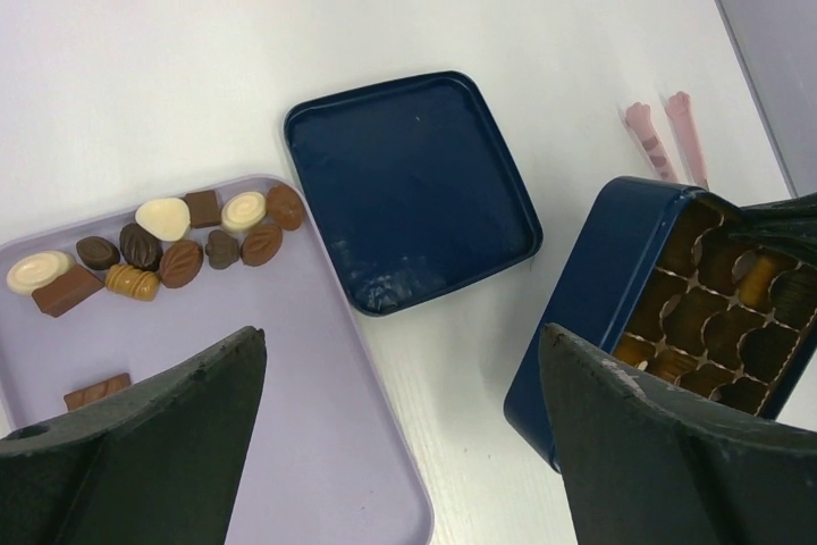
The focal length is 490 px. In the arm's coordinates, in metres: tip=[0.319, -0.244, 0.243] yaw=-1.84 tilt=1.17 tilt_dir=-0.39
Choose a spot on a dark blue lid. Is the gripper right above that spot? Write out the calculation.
Dark blue lid: pixel (414, 190)
Spot straight below the gripper: (314, 379)
Error right in the picture: about 0.077 m
Error up in the picture: about 0.158 m
Picture right, in the arm's axes = (cos(yaw), sin(yaw)) = (cos(-1.84), sin(-1.84)) = (-0.266, -0.964)
Picture up, in the arm's axes = (-sin(yaw), cos(yaw)) = (0.964, -0.266)
Move = error right * picture right + error up * picture up = 0.077 * (-0.266, -0.964) + 0.158 * (0.964, -0.266) = (0.132, -0.116) m
Goal = tip + move = (0.319, -0.244) + (0.132, -0.116) = (0.451, -0.360) m
Length of the move = sqrt(0.132^2 + (-0.116)^2) = 0.176 m
Lined up (within 0.02 m)? 0.176 >= 0.02, so no
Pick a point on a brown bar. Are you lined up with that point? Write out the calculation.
Brown bar: pixel (57, 298)
Spot straight below the gripper: (314, 379)
Error right in the picture: about -0.166 m
Error up in the picture: about 0.046 m
Picture right, in the arm's axes = (cos(yaw), sin(yaw)) = (cos(-1.84), sin(-1.84)) = (-0.266, -0.964)
Picture up, in the arm's axes = (-sin(yaw), cos(yaw)) = (0.964, -0.266)
Move = error right * picture right + error up * picture up = -0.166 * (-0.266, -0.964) + 0.046 * (0.964, -0.266) = (0.088, 0.148) m
Goal = tip + move = (0.319, -0.244) + (0.088, 0.148) = (0.407, -0.096) m
Length of the move = sqrt(0.088^2 + 0.148^2) = 0.172 m
Lined up (within 0.02 m)? 0.172 >= 0.02, so no
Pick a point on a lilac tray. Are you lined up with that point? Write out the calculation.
Lilac tray: pixel (330, 488)
Spot straight below the gripper: (314, 379)
Error right in the picture: about 0.015 m
Error up in the picture: about -0.077 m
Picture right, in the arm's axes = (cos(yaw), sin(yaw)) = (cos(-1.84), sin(-1.84)) = (-0.266, -0.964)
Picture up, in the arm's axes = (-sin(yaw), cos(yaw)) = (0.964, -0.266)
Move = error right * picture right + error up * picture up = 0.015 * (-0.266, -0.964) + (-0.077) * (0.964, -0.266) = (-0.078, 0.006) m
Goal = tip + move = (0.319, -0.244) + (-0.078, 0.006) = (0.241, -0.238) m
Length of the move = sqrt((-0.078)^2 + 0.006^2) = 0.078 m
Lined up (within 0.02 m)? 0.078 >= 0.02, so no
